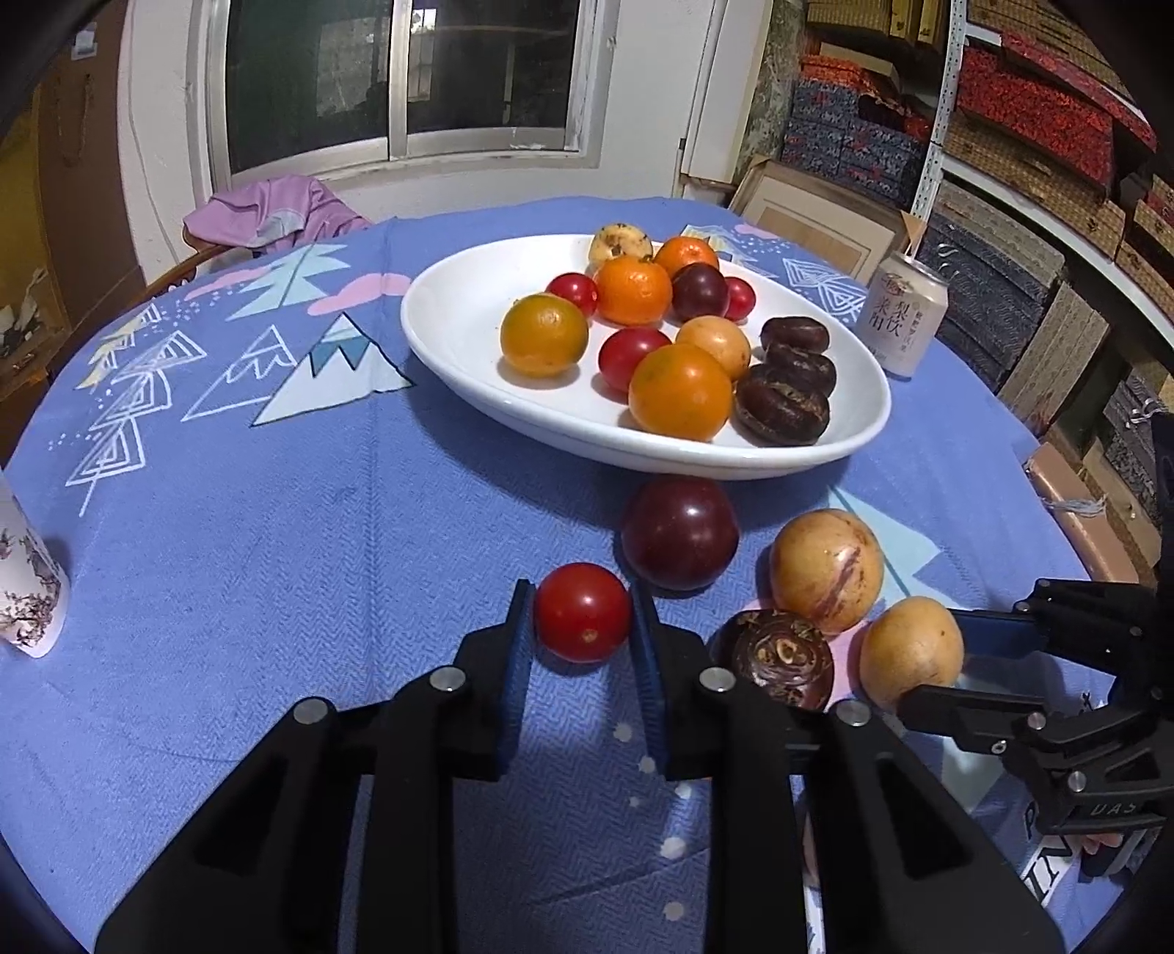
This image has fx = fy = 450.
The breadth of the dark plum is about 39 millimeters.
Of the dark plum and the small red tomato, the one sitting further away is the dark plum.
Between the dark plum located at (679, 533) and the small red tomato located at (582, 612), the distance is 41 millimeters.
